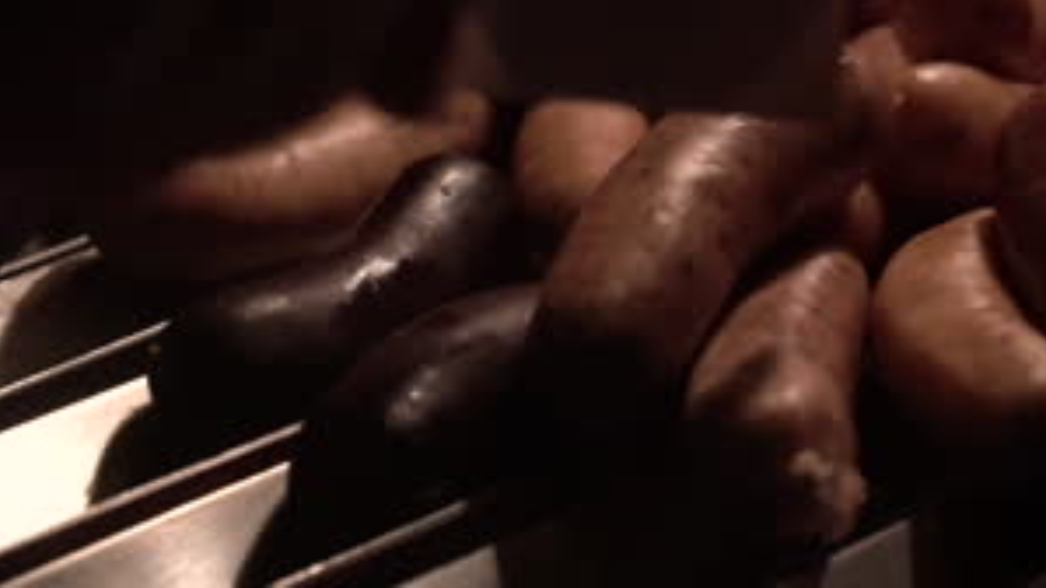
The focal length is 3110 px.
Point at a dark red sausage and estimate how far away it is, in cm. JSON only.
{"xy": [673, 257], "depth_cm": 73.9}
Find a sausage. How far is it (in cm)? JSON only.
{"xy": [278, 190], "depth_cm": 78.4}
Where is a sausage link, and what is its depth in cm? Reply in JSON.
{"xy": [785, 400], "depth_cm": 72.1}
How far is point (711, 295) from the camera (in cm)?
74.7
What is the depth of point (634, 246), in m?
0.740
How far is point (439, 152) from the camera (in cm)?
81.2
